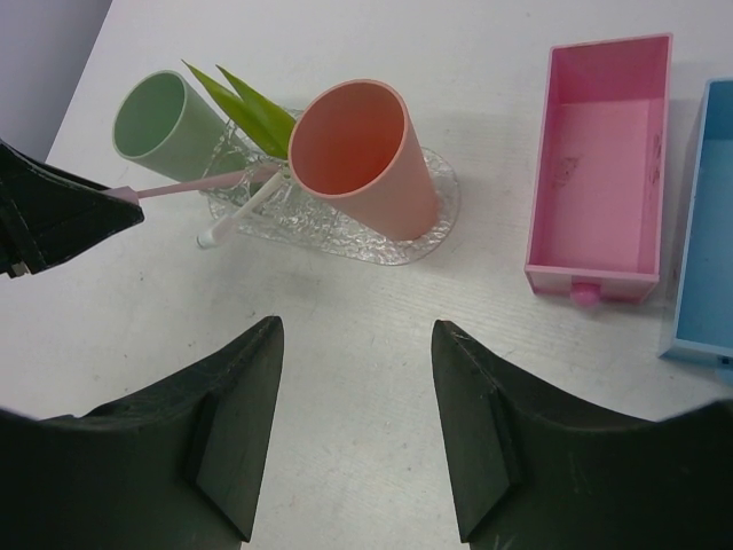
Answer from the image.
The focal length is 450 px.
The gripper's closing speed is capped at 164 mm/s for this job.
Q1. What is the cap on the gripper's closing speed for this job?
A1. The gripper's closing speed is capped at 164 mm/s.

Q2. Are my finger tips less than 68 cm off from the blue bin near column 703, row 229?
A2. Yes

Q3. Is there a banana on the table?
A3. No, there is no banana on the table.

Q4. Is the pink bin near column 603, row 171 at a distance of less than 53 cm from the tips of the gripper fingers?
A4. Yes

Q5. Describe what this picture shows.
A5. Black gripper fingers are over a white table with a green cup and a coral cup on a clear rack, a pink bin and a blue bin, while another dark gripper reaches in from the left holding a thin pink object.

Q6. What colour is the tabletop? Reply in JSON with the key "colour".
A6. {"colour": "white"}

